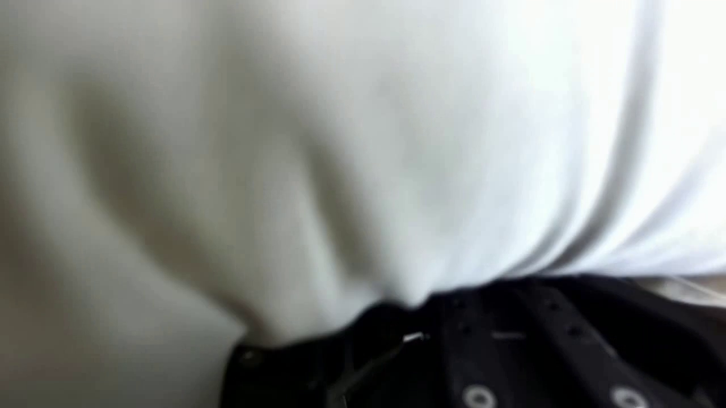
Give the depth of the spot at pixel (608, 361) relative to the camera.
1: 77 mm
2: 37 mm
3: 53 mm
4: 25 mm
1
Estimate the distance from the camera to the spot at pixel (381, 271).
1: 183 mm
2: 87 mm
2
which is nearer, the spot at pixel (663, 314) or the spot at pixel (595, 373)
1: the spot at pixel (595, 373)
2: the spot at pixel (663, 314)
1
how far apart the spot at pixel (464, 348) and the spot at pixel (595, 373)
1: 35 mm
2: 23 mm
2
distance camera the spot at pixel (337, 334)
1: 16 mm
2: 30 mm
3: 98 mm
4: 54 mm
3
